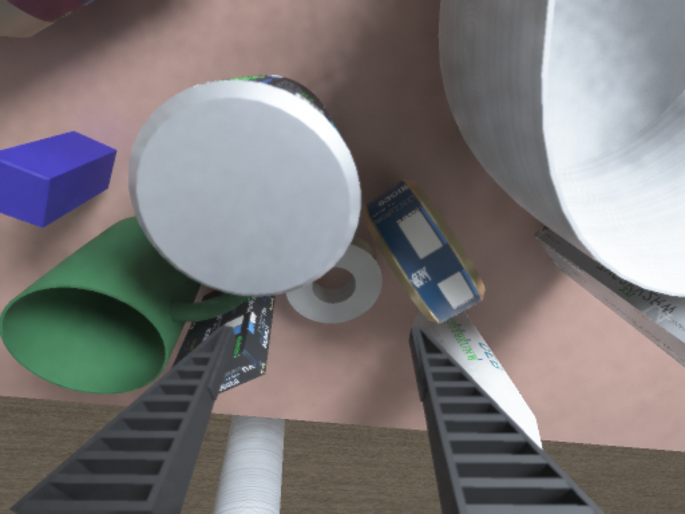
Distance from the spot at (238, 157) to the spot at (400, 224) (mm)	91 mm
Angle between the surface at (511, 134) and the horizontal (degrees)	89 degrees
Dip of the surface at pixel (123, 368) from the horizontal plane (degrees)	89 degrees
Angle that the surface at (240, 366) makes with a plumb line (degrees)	90 degrees
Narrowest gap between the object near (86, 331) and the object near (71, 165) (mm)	19 mm
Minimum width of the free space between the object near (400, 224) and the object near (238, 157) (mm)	22 mm
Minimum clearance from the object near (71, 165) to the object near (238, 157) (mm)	55 mm
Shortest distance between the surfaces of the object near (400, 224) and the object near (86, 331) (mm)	73 mm
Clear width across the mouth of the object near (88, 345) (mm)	70 mm
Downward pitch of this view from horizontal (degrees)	59 degrees
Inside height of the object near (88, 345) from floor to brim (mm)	79 mm
